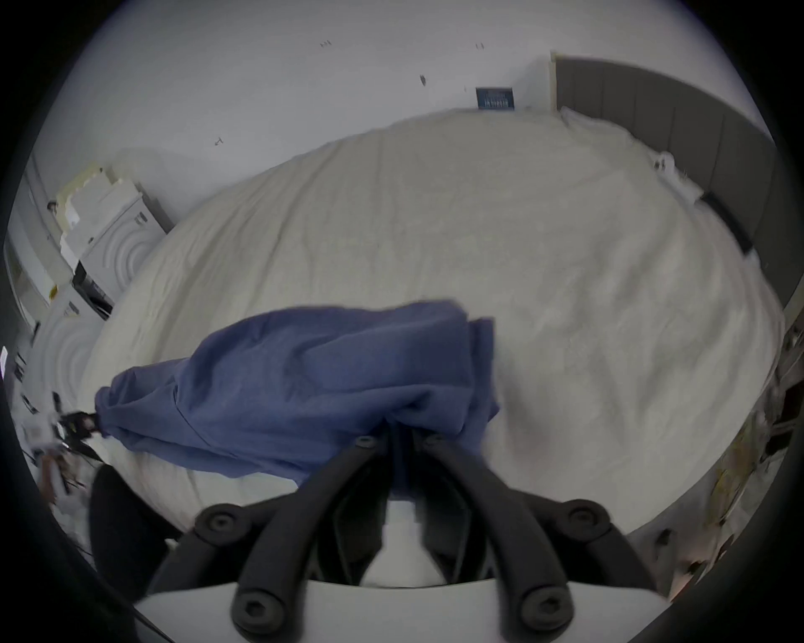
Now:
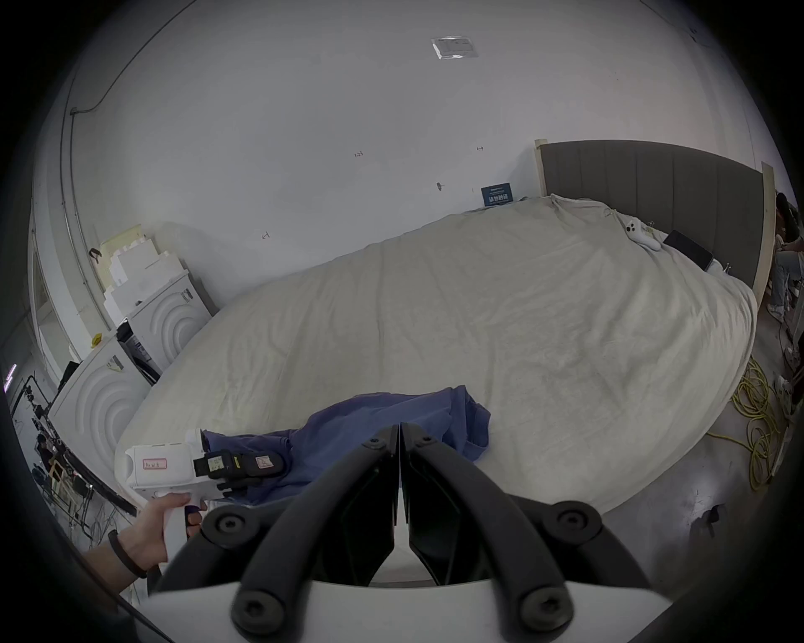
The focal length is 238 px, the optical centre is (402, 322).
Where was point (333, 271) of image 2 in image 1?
[279, 170]
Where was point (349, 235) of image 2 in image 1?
[310, 131]
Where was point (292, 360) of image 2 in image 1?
[193, 280]
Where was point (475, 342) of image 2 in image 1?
[395, 257]
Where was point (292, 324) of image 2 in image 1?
[211, 235]
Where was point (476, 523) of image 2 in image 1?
on the gripper
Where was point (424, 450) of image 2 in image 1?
on the gripper
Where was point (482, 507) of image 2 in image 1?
on the gripper
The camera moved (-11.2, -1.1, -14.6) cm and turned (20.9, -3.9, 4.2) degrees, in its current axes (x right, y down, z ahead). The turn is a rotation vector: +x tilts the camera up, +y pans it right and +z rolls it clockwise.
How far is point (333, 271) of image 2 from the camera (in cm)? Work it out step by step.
In image 1: (279, 170)
Lens distortion: too large to triangulate
Depth ≈ 94.3 cm
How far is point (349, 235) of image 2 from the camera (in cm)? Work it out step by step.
In image 1: (310, 131)
Lens distortion: too large to triangulate
Depth ≈ 120.3 cm
